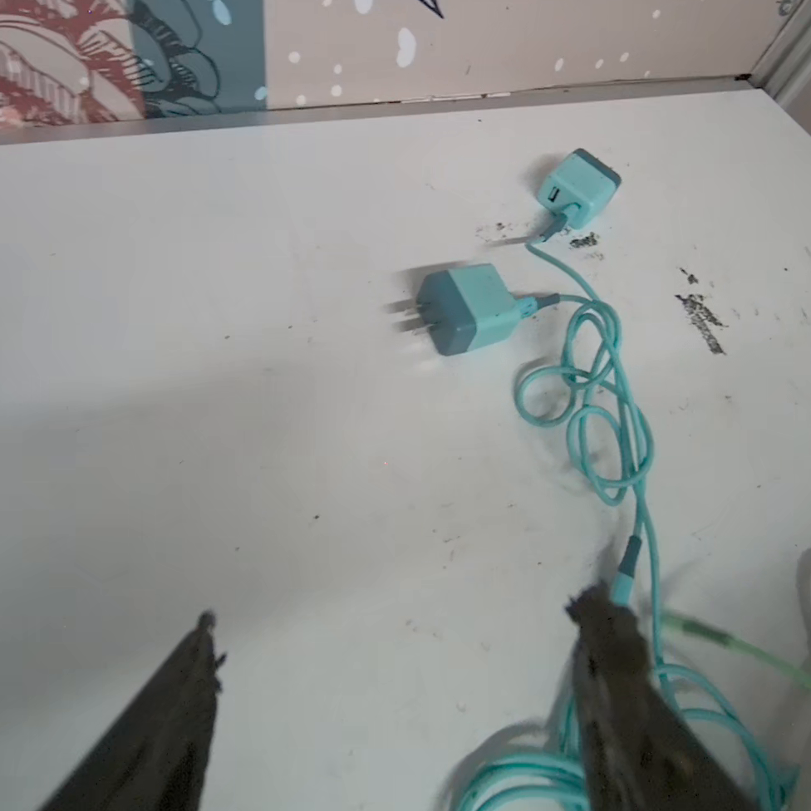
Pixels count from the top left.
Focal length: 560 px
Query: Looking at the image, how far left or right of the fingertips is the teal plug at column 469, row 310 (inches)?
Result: 1.8 inches right
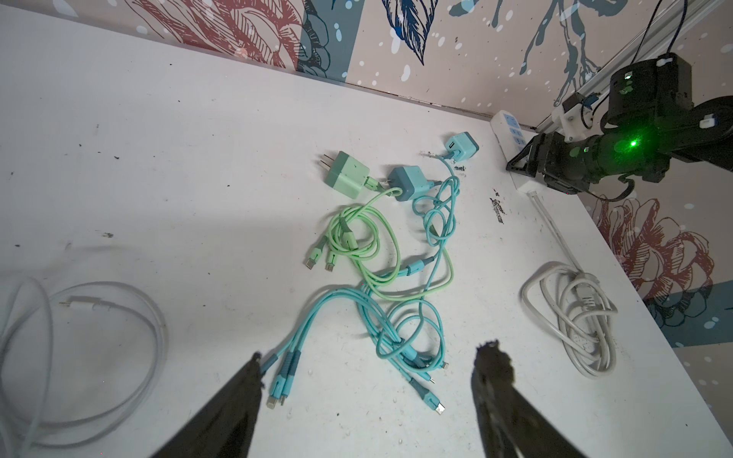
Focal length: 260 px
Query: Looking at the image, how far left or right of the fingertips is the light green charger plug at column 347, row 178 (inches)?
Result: 0.7 inches left
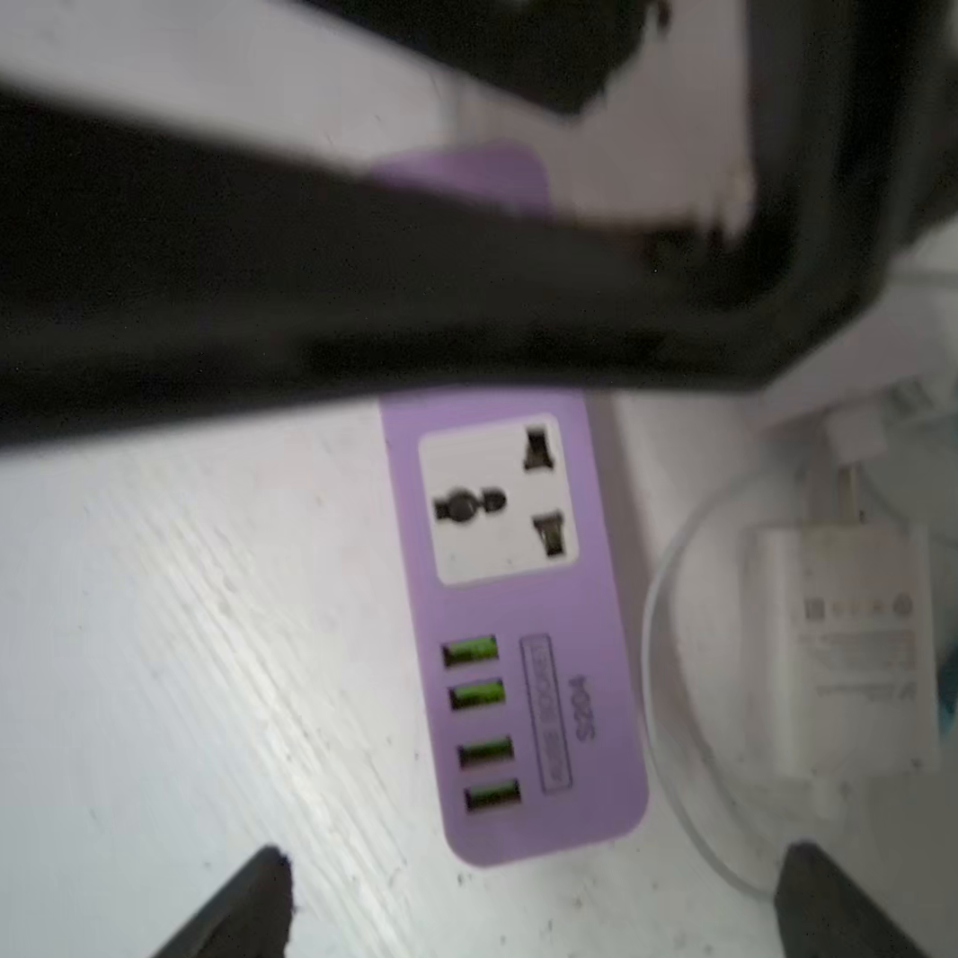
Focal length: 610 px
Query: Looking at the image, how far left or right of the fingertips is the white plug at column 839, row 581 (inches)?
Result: 3.1 inches right
